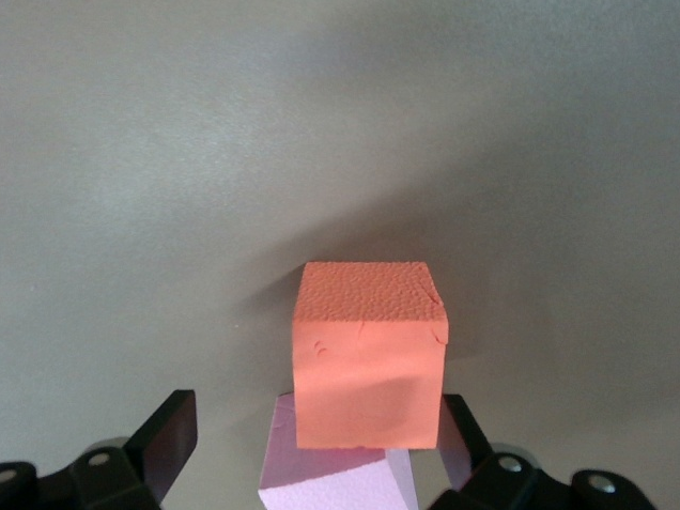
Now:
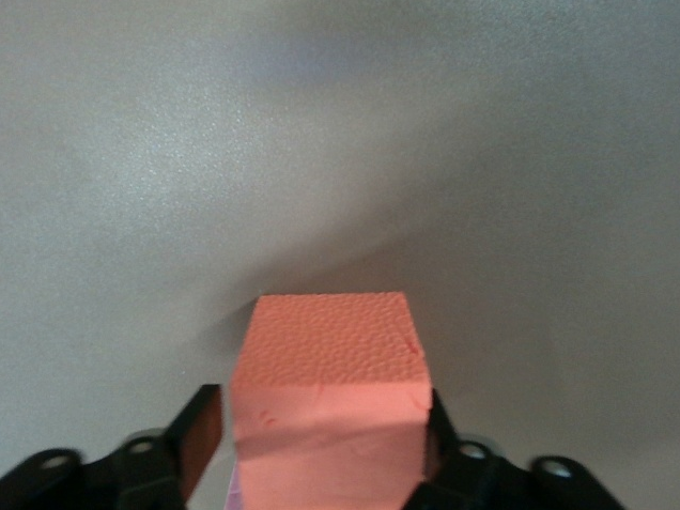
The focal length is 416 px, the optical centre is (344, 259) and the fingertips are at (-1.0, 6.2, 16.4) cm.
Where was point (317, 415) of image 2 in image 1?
[359, 345]
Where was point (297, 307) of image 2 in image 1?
[338, 270]
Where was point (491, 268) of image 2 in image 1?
[498, 245]
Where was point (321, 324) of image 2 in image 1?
[359, 282]
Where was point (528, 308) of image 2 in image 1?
[529, 280]
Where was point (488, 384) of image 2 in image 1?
[493, 346]
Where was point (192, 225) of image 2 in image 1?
[253, 201]
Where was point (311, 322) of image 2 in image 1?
[351, 281]
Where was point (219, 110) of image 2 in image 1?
[281, 108]
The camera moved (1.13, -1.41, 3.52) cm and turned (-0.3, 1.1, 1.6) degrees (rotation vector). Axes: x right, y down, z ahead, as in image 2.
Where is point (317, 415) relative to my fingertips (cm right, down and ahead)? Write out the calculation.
Match in image 1: (359, 345)
Lens distortion: small
Corrected for the turn = (359, 345) rotated by (0.3, -1.1, -1.6) degrees = (353, 342)
Shift in y = 342 - 415 = -73 px
Pixels from centre = 342 - 259 = 83 px
Depth = (focal length × move down - pixels from centre × move ahead) / shift = (416 × (-1.41) - 83 × 3.52) / (-73) = (-586.56 - 292.16) / (-73) = -878.72 / (-73) = 12.0 cm
Right of the camera = (x - centre x) × depth / focal length = (317 - 344) × 12.0 / 416 = -0.8 cm
Down from the camera = (y - centre y) × depth / focal length = (415 - 259) × 12.0 / 416 = 4.5 cm
From the fingertips = (right, down, depth) - fingertips = (-0.8, 4.5, 12.0) - (-1.0, 6.2, 16.4) = (0.2, -1.7, -4.4) cm
Would the fingertips close on that exact spot? no
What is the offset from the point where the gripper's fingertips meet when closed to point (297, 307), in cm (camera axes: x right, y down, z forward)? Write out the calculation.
Match in image 1: (338, 270)
Lens distortion: small
Corrected for the turn = (338, 270) rotated by (0.3, -1.1, -1.6) degrees = (330, 268)
Shift in y = 268 - 307 = -39 px
Pixels from centre = 268 - 259 = 9 px
Depth = (focal length × move down - pixels from centre × move ahead) / shift = (416 × (-1.41) - 9 × 3.52) / (-39) = (-586.56 - 31.68) / (-39) = -618.24 / (-39) = 15.9 cm
Right of the camera = (x - centre x) × depth / focal length = (297 - 344) × 15.9 / 416 = -1.8 cm
Down from the camera = (y - centre y) × depth / focal length = (307 - 259) × 15.9 / 416 = 1.8 cm
From the fingertips = (right, down, depth) - fingertips = (-1.8, 1.8, 15.9) - (-1.0, 6.2, 16.4) = (-0.8, -4.4, -0.5) cm
Would the fingertips close on that exact spot? no
